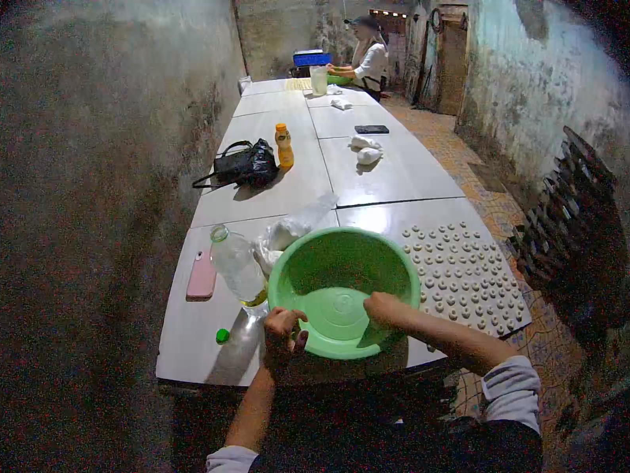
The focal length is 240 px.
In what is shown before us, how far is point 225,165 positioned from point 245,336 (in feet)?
2.210

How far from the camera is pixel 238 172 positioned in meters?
0.836

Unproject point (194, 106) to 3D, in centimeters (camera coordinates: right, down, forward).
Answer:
(-90.5, -101.3, 149.9)

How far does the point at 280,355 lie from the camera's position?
1.215 feet

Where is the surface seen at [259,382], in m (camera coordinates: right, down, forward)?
(-0.095, 0.261, 0.370)

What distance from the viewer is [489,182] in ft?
7.229

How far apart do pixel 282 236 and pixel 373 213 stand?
29.3cm

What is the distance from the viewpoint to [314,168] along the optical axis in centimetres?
88.3

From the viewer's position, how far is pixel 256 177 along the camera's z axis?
80.9 cm

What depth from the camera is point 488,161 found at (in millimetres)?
2322

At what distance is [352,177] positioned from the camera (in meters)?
0.836

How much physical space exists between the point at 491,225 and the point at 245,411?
7.896ft

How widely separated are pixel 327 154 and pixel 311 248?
56.1 centimetres

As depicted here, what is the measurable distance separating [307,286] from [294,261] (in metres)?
0.062

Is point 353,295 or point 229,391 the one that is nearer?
point 229,391

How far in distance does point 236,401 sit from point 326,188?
66.7 cm

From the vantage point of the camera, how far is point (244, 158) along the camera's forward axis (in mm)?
861

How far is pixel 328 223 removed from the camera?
0.690m

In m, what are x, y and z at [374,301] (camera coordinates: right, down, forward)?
(0.108, 0.116, 0.418)
